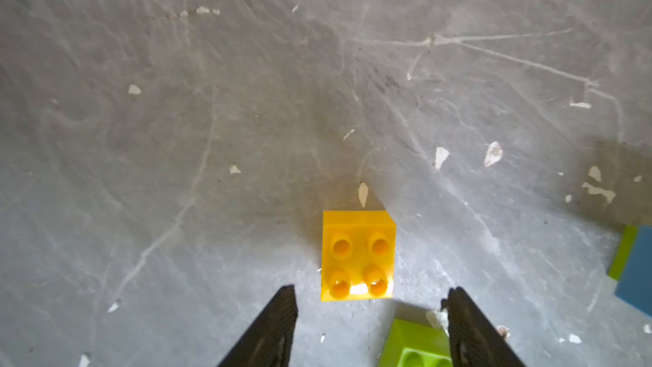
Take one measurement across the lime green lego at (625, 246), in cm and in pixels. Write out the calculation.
Actual size: about 3.1 cm
Edge pixels: (613, 278), (633, 226)
Apparent size = sqrt((633 - 613)^2 + (278 - 226)^2) = 56 px
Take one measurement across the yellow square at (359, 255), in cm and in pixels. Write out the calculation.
Actual size: about 3.0 cm
Edge pixels: (322, 255), (394, 256)
Apparent size = sqrt((394 - 322)^2 + (256 - 255)^2) = 72 px
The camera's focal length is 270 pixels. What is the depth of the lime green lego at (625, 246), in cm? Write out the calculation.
Distance from the camera = focal length * actual size / apparent size = 270 * 3.1 / 56 = 14.9 cm
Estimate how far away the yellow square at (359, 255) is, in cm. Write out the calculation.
Distance from the camera = focal length * actual size / apparent size = 270 * 3.0 / 72 = 11.2 cm
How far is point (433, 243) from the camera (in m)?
0.142
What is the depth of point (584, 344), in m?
0.165
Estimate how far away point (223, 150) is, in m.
0.121
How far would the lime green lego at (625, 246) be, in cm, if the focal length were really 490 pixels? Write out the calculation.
Distance from the camera = focal length * actual size / apparent size = 490 * 3.1 / 56 = 27.1 cm
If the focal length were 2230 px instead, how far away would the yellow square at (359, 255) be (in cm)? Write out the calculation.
Distance from the camera = focal length * actual size / apparent size = 2230 * 3.0 / 72 = 92.9 cm
